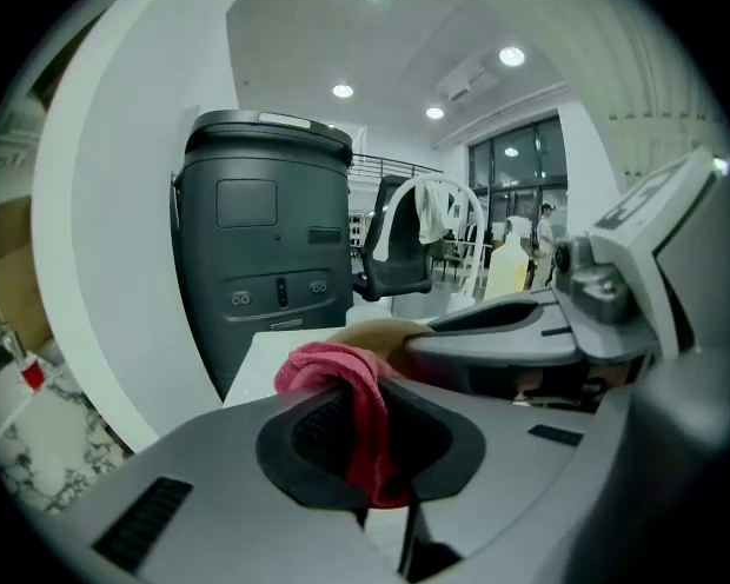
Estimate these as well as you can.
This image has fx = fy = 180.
### How much distance separates the camera from the spot at pixel 391,278? Tell me briefly.
96 centimetres, roughly.

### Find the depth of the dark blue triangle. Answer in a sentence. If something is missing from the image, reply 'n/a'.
n/a

### Is the spot at pixel 266,360 nearer the camera than the red cloth, or is it the reverse? Answer in a sentence. If something is missing from the image, reply 'n/a'.
The nearer one is the red cloth.

